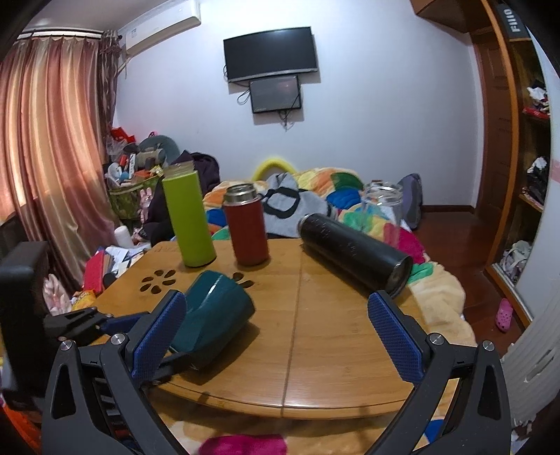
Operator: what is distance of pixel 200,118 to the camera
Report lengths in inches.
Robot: 66.1
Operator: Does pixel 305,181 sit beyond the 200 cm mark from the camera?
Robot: no
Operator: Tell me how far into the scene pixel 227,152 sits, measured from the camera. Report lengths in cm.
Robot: 181.9
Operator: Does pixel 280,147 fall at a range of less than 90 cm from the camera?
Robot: no
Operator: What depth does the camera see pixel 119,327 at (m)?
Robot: 0.156
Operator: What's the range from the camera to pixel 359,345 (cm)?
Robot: 19.4
